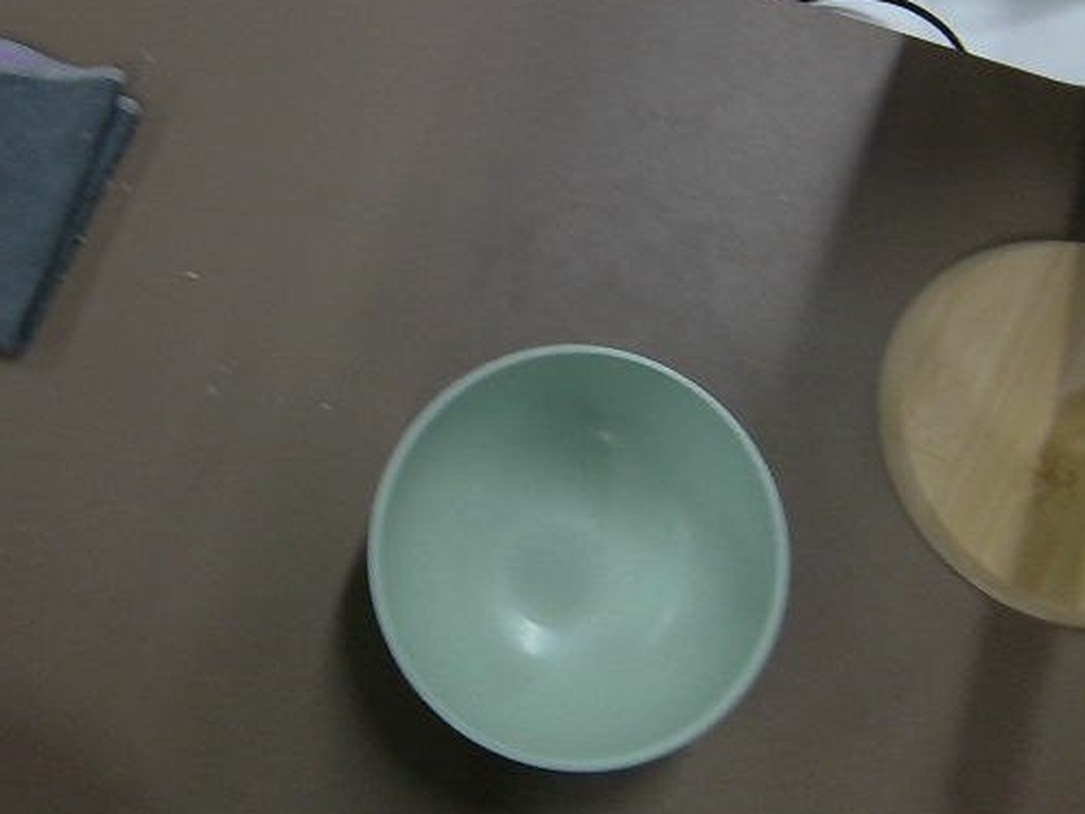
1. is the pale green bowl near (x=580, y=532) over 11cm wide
yes
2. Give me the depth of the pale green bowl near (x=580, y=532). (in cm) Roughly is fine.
37cm
